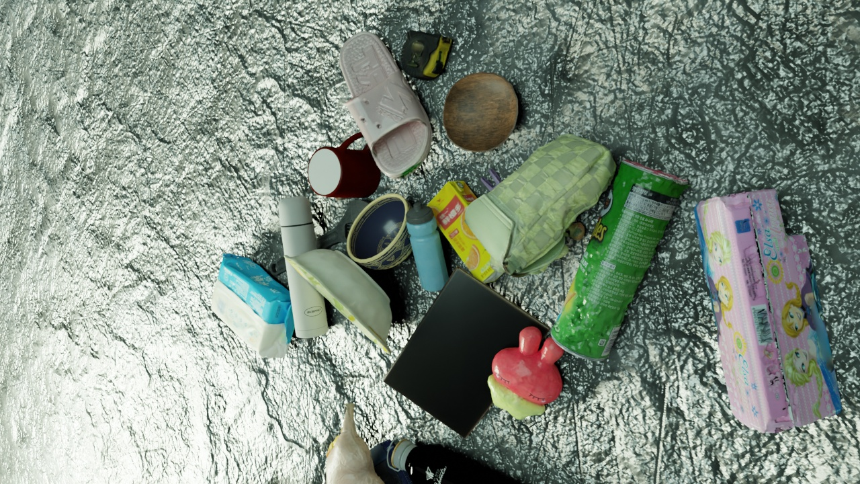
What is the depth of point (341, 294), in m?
0.863
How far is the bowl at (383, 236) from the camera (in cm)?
88.1
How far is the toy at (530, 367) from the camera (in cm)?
77.0
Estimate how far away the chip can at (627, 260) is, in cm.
69.0
